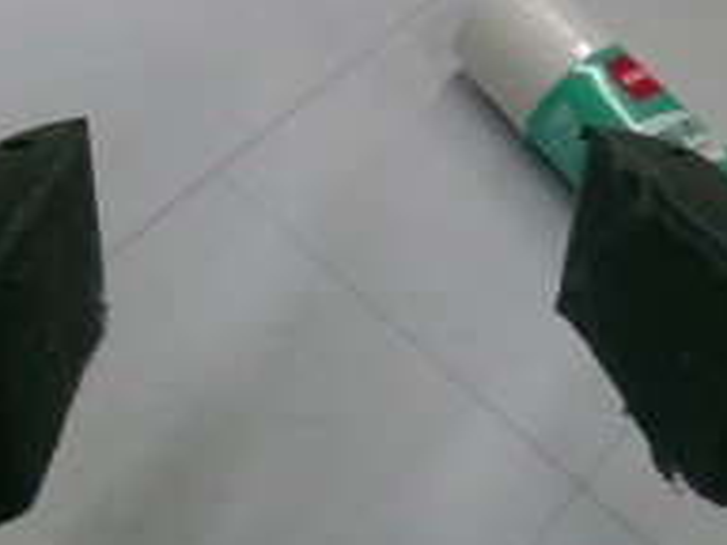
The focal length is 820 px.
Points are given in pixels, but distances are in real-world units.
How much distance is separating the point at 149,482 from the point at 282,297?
1.67 inches

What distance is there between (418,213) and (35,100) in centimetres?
8.6

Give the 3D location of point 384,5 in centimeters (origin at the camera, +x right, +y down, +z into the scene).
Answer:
(0.5, -6.4, 19.7)

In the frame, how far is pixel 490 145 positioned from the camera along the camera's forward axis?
0.597 feet

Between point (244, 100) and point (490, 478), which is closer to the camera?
point (490, 478)

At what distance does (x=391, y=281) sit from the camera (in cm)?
16.3

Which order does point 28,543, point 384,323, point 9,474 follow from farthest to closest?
point 384,323 > point 28,543 > point 9,474

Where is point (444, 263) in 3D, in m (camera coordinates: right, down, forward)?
(0.016, -0.002, 0.167)

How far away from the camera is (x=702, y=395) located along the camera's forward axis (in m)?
0.088

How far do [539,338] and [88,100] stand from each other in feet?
0.348

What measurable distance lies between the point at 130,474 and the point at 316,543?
34 mm

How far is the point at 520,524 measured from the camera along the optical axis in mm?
145

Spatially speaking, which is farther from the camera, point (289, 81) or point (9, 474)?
point (289, 81)

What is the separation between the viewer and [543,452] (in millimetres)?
151

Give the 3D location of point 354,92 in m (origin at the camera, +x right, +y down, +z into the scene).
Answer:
(-0.003, -0.040, 0.184)

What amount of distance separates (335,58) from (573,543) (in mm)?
113

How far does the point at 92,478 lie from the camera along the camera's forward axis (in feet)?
0.450

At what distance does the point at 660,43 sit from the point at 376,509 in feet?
0.433

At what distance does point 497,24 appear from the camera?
6.70 inches

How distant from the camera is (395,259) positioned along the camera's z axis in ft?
0.543

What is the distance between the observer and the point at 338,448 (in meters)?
0.146

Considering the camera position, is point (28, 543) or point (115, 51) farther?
point (115, 51)

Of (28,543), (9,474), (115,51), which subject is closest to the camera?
(9,474)
